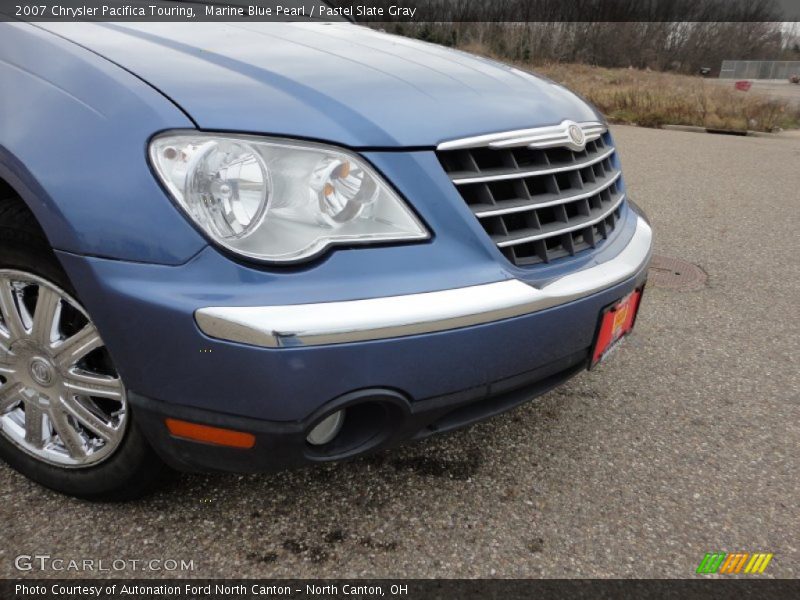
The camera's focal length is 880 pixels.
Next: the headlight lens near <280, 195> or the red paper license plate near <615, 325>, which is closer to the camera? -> headlight lens
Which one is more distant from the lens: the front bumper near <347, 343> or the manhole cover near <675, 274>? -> manhole cover
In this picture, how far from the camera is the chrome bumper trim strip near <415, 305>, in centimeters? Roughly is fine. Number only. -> 166
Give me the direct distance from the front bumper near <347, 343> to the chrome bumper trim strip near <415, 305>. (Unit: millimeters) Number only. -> 151
